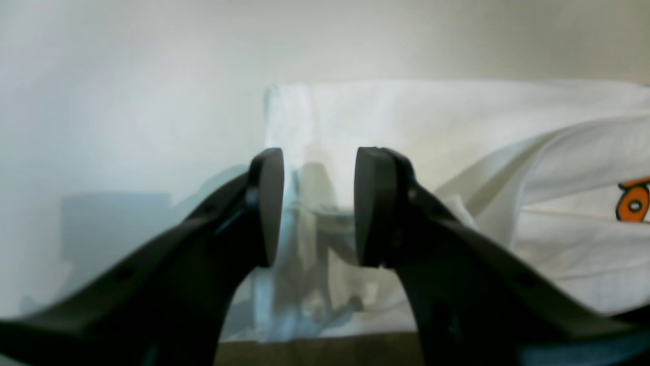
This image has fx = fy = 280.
Query: Compared with the surface at (x=614, y=18), is the surface at (x=79, y=48) closer to the camera?
Result: Yes.
Query: How far is the surface at (x=217, y=110) from me, looking through this camera?
Result: 5.9 inches.
Query: Does the surface at (x=209, y=122) or the surface at (x=453, y=182) sit farther from the camera?
Result: The surface at (x=453, y=182).
Query: Where along the depth axis is the surface at (x=453, y=154), counting from the camera?
Result: 7.0 inches.
Query: Check whether the distance from the camera to the surface at (x=66, y=261) is below 9 inches.
Result: Yes.
